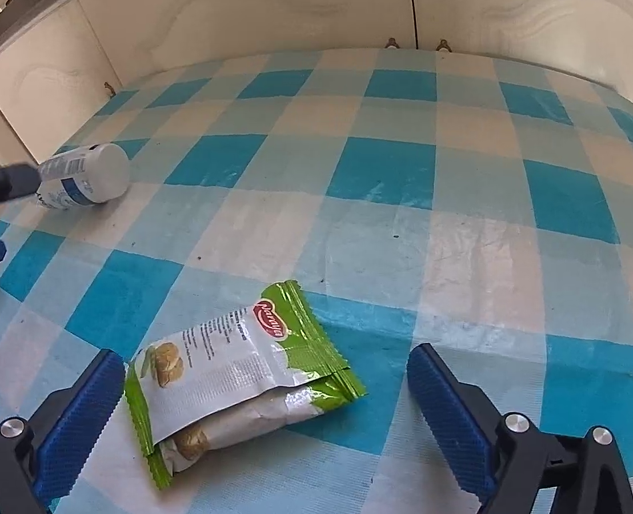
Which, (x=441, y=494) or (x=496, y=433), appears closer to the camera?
(x=496, y=433)

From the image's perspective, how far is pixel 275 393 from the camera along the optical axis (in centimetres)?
10.1

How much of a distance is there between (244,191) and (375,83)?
0.149m

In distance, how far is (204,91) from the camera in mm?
302

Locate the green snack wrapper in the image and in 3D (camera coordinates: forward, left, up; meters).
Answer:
(242,378), at (0.103, 0.022, -0.038)

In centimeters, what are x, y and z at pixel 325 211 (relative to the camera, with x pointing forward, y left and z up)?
(17.5, -0.5, 2.3)

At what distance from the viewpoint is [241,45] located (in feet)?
1.116

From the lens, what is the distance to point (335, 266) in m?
0.153

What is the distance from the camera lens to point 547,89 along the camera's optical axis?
23.1 centimetres

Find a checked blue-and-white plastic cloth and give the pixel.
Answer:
(437,231)

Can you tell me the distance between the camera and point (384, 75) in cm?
26.4

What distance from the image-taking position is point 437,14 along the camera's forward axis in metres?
0.264

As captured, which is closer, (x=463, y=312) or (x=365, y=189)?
(x=463, y=312)

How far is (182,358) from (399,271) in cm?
9.3

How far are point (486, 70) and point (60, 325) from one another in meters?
0.371

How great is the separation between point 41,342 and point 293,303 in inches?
5.75

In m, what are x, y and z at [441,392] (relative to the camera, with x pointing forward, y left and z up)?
(0.091, -0.037, -0.038)

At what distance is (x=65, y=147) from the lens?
30.3 centimetres

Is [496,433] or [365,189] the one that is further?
[365,189]
